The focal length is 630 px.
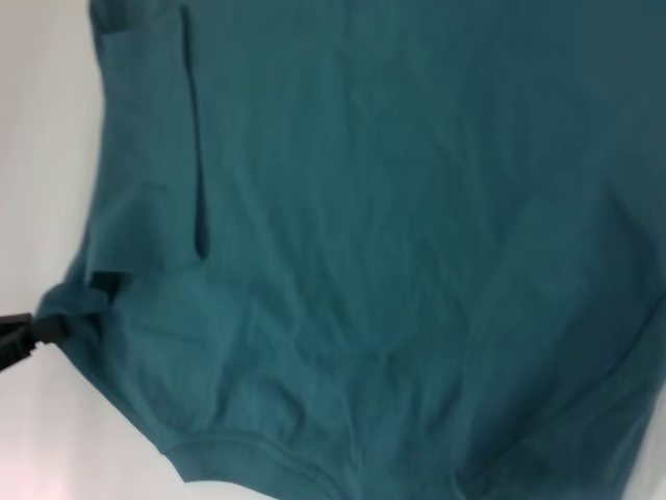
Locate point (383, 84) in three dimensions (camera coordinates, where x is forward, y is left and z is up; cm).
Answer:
(32.2, -2.3, 8.6)

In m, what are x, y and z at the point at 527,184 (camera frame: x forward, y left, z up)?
(0.264, -0.078, 0.028)

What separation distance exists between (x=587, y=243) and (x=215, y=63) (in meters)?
0.281

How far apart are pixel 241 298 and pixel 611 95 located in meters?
0.225

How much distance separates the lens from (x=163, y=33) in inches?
18.30

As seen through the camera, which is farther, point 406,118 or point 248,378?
point 248,378

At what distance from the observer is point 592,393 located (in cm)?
23.3

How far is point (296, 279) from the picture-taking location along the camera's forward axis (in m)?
0.345

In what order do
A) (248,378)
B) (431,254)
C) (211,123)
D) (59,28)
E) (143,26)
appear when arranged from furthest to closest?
(59,28)
(143,26)
(211,123)
(248,378)
(431,254)

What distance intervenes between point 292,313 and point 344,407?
62 mm

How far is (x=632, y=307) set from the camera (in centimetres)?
22.8

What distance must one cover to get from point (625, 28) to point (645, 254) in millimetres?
86

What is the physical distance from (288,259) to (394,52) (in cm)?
12.3

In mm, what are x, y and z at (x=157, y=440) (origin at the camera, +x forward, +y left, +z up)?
(412, 118, -121)

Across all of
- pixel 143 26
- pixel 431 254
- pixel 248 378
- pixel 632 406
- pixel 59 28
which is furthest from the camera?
pixel 59 28

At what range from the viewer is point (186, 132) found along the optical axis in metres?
0.433

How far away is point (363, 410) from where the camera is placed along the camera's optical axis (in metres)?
0.301

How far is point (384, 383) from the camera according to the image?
0.297m

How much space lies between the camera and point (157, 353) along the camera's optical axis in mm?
425

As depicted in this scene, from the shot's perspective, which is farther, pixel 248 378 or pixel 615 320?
pixel 248 378

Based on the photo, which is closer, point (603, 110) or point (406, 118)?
point (603, 110)

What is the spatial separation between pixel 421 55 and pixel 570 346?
155 millimetres

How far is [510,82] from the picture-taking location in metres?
0.273
